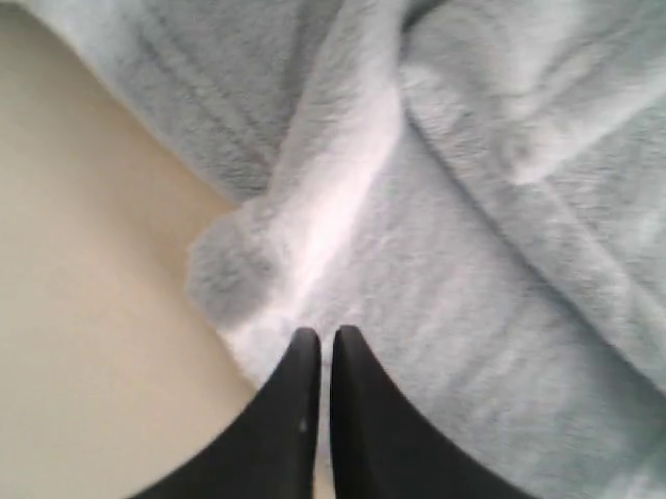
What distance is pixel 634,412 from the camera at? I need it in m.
0.187

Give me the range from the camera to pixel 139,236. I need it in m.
0.176

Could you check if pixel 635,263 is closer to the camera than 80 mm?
no

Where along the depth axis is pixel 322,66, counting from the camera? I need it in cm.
13.6

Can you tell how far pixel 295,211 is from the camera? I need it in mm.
131

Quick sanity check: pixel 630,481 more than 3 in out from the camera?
yes

